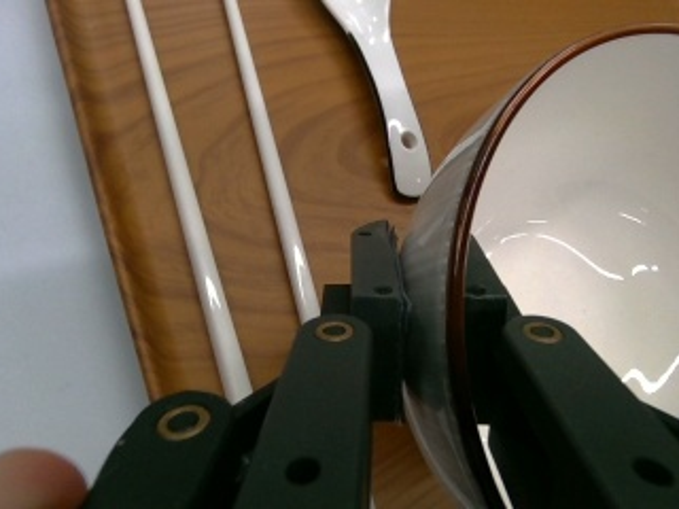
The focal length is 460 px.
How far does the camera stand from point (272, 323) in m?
0.141

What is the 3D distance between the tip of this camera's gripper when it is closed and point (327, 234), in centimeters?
5.0

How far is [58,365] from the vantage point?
0.125 m

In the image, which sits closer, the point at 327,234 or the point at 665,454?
the point at 665,454

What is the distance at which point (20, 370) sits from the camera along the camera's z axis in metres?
0.122

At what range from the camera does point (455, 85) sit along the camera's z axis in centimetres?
19.9

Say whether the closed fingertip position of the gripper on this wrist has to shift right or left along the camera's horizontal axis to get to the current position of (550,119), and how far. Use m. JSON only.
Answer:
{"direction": "right", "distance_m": 0.028}

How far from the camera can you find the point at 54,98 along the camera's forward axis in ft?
0.489

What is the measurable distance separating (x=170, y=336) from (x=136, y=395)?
1.8 centimetres

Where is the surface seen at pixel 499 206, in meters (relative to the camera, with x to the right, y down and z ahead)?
(0.041, -0.012, 0.116)

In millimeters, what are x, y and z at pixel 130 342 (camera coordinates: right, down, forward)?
(-59, 25, 132)

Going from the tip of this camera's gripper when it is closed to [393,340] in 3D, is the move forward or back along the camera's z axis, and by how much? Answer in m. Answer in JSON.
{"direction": "back", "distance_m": 0.033}

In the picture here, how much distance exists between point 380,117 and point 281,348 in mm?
91

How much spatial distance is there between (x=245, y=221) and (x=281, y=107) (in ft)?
0.157

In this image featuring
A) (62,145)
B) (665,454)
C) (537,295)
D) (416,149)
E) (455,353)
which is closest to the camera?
(665,454)

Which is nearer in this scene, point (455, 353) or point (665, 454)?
point (665, 454)

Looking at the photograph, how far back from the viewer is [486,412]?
7.3 cm

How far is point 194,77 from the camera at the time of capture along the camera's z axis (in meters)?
0.162

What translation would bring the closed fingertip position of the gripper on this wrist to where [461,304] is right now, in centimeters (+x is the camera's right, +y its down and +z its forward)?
(0.3, 0.6, -4.2)

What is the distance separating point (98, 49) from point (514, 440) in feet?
0.545

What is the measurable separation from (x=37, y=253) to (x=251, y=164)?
0.067 m

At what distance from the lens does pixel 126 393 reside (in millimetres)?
128

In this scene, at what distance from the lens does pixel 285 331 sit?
0.464ft

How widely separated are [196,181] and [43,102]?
5.3cm

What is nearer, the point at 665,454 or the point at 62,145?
the point at 665,454

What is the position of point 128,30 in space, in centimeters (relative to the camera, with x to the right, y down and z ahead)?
(-7.2, -7.7, 16.1)

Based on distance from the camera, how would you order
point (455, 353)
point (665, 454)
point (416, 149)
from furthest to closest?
point (416, 149) > point (455, 353) > point (665, 454)
